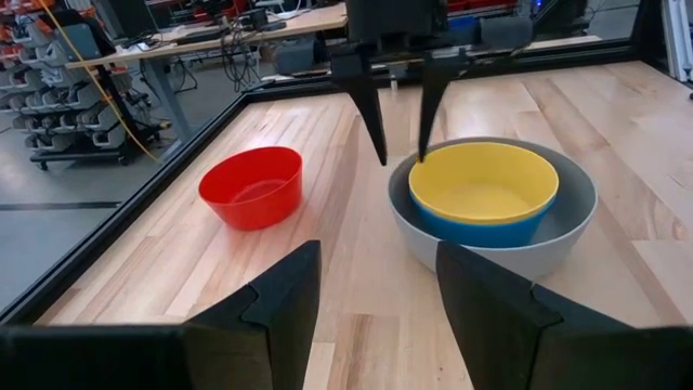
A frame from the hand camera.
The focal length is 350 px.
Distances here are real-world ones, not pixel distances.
**Estimate the distance that separates the point at (x=20, y=320) and the point at (x=57, y=321).**
Close to 32 millimeters.

**For this photo, is the point at (x=20, y=320) or the point at (x=645, y=359) closer to the camera?**
The point at (x=645, y=359), I think.

**Farther one, the point at (x=439, y=373) or the point at (x=260, y=128)?**
Looks like the point at (x=260, y=128).

**Does the point at (x=397, y=335) appear closer to the camera than the point at (x=357, y=194) in this picture? (yes/no)**
Yes.

**What is the depth value of the point at (x=57, y=321)?**
The camera is 321 millimeters from the point at (x=57, y=321).

**Could you tell me how far apart the point at (x=357, y=194) and the point at (x=397, y=335) really are?**
Roughly 184 millimeters.

**How far apart, point to point, are the point at (x=439, y=373) and the point at (x=645, y=359)?**
About 212 millimeters, straight-line.

